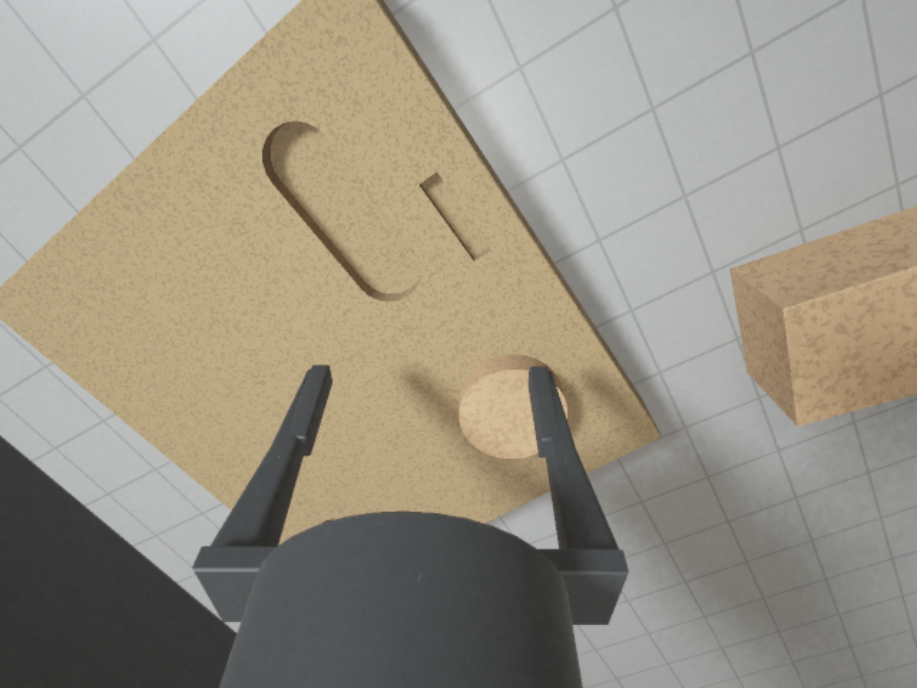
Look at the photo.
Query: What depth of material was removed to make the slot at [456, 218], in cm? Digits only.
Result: 0.5
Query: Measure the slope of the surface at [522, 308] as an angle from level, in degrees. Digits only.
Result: 0
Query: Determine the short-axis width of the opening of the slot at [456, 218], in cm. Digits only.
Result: 0.8
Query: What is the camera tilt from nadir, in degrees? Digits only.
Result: 27
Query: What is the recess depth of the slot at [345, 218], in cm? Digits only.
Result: 0.8
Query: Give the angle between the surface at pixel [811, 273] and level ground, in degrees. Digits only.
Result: 90
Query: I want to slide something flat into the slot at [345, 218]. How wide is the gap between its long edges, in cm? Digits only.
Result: 2.7
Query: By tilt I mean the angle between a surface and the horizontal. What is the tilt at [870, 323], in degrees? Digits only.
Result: 0
